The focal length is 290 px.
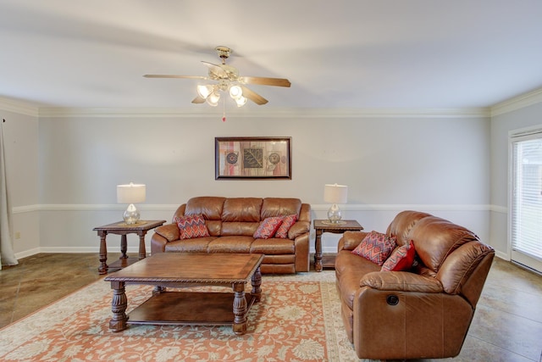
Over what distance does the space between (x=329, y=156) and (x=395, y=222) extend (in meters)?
2.08

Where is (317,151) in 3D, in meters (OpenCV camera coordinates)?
(0.82, -0.53, 5.14)

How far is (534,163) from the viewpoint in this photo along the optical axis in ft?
13.3

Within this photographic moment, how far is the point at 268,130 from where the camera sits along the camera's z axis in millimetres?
5156

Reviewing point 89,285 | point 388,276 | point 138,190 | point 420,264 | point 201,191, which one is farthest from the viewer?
point 201,191

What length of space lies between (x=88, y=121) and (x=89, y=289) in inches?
123

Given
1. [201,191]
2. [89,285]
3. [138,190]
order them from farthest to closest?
[201,191] → [138,190] → [89,285]

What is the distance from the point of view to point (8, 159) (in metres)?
4.68

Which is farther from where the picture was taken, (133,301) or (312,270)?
(312,270)

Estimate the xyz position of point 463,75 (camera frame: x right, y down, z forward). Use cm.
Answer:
(225, -124, 337)

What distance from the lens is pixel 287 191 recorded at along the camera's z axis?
518 centimetres

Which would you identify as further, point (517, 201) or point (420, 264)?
point (517, 201)

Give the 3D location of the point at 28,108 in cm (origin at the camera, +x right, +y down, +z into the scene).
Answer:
(-417, -125, 495)

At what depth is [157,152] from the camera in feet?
17.1

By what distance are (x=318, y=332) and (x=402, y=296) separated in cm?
89

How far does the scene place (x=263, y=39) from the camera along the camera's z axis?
2510mm

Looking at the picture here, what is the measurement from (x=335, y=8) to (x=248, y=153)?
3.30 meters

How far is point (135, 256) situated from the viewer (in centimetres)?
480

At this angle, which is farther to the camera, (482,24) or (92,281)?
(92,281)

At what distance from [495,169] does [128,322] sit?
575 centimetres

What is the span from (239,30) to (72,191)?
4611mm

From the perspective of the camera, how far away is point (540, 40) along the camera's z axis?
2.48 m

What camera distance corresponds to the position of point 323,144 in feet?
16.9
